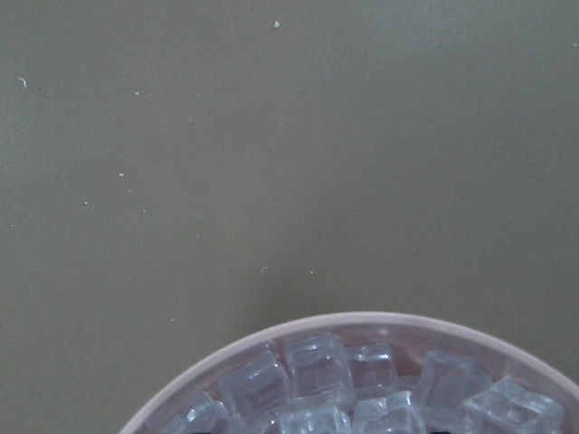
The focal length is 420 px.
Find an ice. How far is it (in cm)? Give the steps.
Position in the image: (393, 413)
Opposite edges: (354, 412), (418, 412)
Apparent span = 418 − 354 = 64 px
True span ≈ 2.4 cm
Distance = focal length × true span ÷ apparent span = 420 × 2.4 ÷ 64 = 15.8 cm
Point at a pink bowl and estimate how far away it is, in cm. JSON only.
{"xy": [411, 334], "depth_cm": 16.9}
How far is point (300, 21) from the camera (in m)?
0.249
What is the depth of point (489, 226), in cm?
23.0
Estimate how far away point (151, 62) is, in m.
0.247
